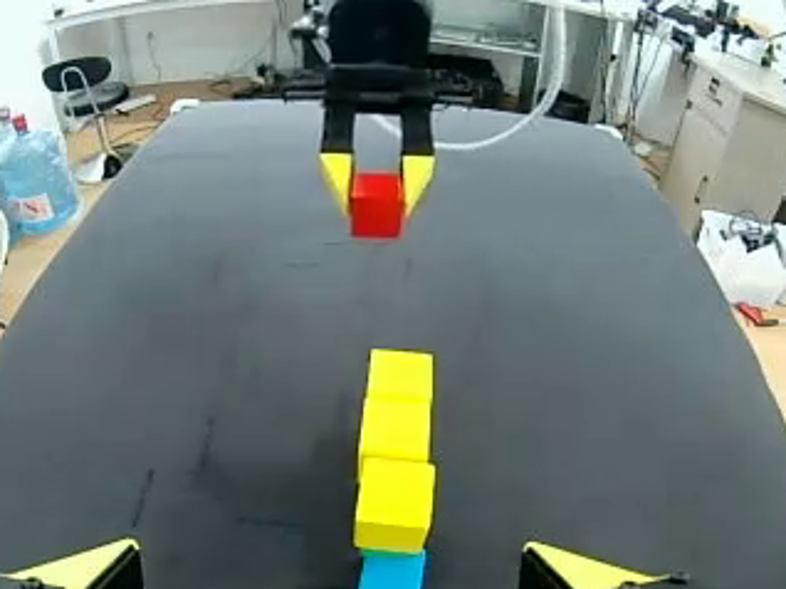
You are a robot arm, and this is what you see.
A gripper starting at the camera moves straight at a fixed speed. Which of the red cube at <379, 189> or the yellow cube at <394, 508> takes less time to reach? the yellow cube
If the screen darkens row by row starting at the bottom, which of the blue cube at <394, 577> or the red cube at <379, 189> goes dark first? the blue cube
